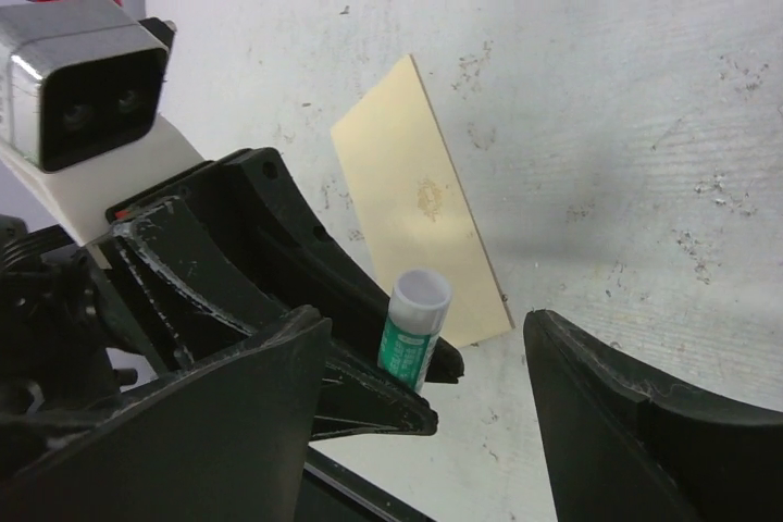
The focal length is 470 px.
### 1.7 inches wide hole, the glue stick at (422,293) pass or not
yes

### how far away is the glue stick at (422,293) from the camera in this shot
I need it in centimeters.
15.0 centimeters

